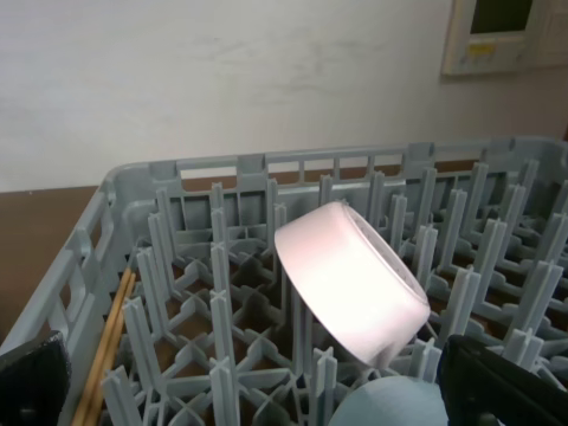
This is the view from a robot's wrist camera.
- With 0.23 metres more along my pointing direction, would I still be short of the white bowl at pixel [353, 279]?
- no
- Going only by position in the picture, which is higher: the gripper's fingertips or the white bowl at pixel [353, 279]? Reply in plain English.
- The white bowl at pixel [353, 279] is higher in the picture.
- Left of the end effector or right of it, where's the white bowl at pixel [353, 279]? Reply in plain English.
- With the gripper as reference, the white bowl at pixel [353, 279] sits to the right.
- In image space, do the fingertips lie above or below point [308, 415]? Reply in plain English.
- The fingertips appear above point [308, 415] in the frame.
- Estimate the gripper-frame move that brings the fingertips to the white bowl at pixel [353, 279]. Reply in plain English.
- The hand-frame displacement from the fingertips to the white bowl at pixel [353, 279] is 0.060 metres right, 0.057 metres down and 0.114 metres forward.
